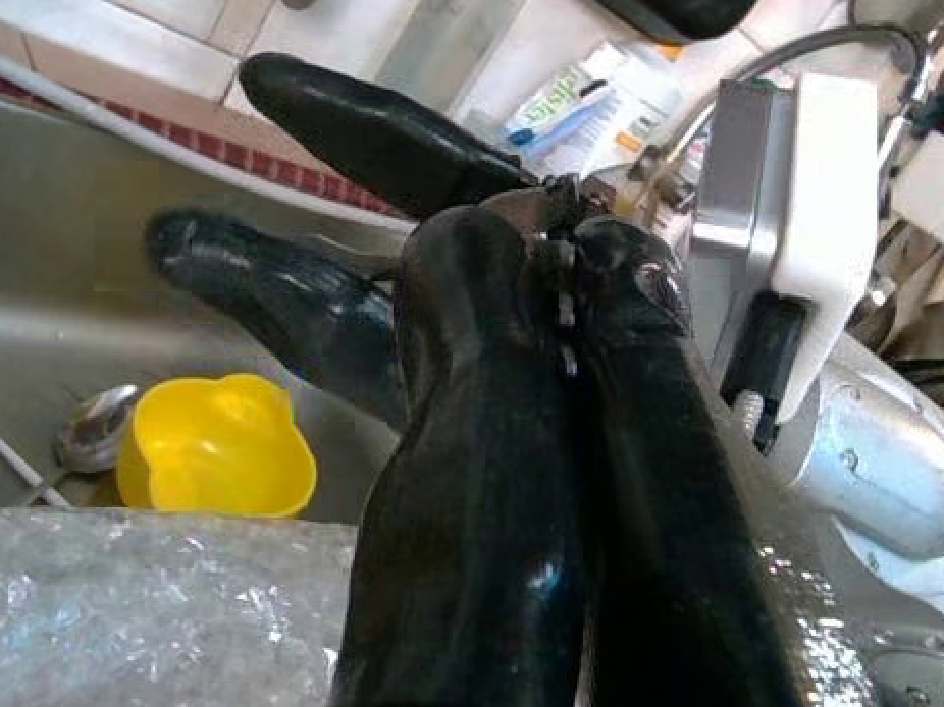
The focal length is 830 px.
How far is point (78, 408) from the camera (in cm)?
45.7
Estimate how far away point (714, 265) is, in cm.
13.7
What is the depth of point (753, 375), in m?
0.137
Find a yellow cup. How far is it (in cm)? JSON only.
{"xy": [215, 445], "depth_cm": 46.3}
